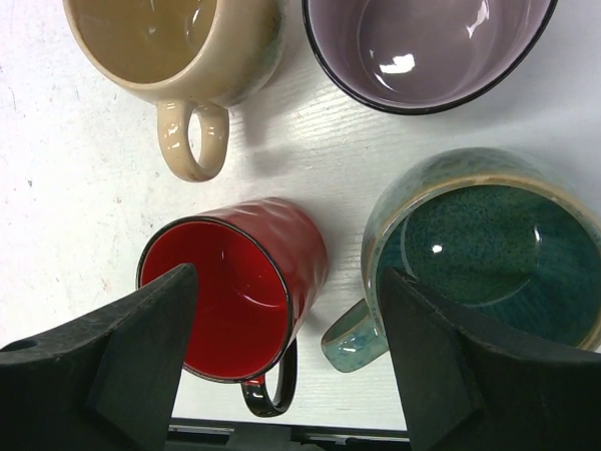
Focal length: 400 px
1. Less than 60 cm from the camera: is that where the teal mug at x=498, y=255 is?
Yes.
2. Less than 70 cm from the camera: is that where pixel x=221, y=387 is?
Yes.
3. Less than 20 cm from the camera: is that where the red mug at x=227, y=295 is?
No.
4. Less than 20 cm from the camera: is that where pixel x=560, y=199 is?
Yes.
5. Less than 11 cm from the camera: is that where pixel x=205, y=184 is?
No.
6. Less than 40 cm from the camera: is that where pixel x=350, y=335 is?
Yes.
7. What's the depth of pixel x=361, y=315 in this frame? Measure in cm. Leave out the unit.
19.9
